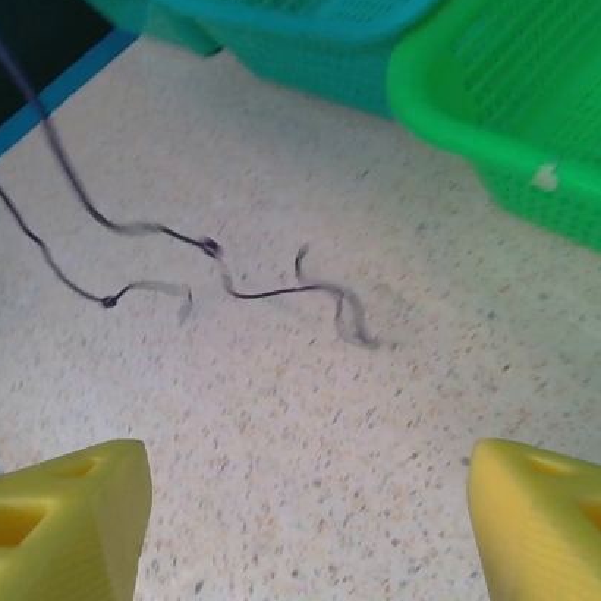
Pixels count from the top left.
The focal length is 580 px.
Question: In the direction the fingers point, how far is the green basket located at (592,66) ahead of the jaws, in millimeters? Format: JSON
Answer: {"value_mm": 295}

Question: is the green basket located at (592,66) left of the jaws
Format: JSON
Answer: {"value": false}

